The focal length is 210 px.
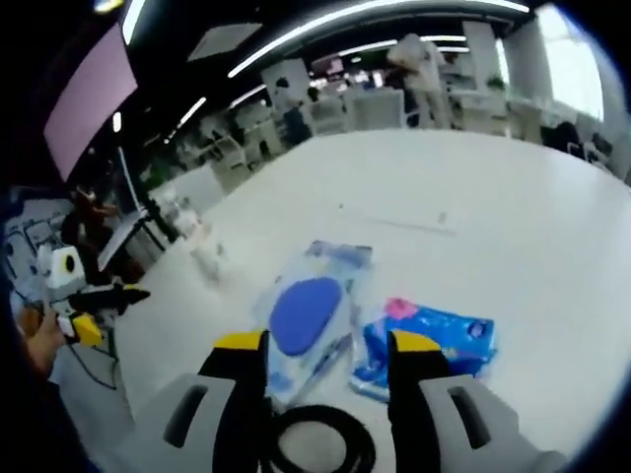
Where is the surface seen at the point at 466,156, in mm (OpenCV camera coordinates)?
(382, -228, 438)

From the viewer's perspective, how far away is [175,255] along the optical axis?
49.0 centimetres

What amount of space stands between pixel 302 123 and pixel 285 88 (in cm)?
71.9

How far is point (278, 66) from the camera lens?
144.00 inches

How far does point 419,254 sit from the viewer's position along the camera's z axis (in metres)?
0.266

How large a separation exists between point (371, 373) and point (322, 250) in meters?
0.184

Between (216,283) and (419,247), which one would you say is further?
(216,283)

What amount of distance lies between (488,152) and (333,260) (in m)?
0.561

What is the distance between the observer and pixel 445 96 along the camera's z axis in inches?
65.46

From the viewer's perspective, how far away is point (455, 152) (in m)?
0.469

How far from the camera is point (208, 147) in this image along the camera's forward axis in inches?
171.05

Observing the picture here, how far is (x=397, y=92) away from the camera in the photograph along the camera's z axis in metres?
1.126

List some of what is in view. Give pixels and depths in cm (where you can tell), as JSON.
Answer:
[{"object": "blue pouch", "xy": [450, 328], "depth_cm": 17.4}, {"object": "black cable", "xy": [320, 442]}]

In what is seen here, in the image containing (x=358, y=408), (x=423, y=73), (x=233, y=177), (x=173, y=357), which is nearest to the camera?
(x=358, y=408)

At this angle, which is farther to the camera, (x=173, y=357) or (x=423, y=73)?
(x=423, y=73)

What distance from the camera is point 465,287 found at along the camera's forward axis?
8.09 inches

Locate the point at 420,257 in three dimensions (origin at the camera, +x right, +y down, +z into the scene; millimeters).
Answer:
(128, 24, 261)

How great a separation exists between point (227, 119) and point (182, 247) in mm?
5321
